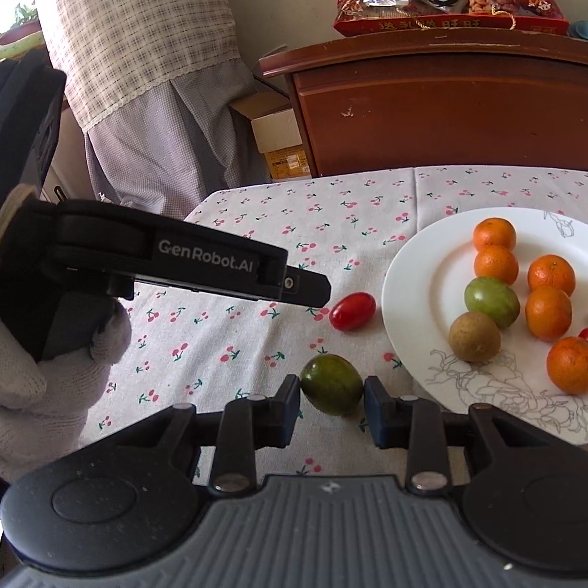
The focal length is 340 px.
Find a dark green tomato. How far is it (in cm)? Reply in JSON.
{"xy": [331, 384], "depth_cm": 13.6}
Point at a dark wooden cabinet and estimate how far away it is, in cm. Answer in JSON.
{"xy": [465, 108], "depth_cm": 31.6}
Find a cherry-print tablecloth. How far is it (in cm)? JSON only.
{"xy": [243, 343], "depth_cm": 22.5}
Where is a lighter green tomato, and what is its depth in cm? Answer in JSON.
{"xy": [492, 296], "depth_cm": 17.1}
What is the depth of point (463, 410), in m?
0.142
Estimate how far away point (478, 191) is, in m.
0.300
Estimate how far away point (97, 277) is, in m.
0.092
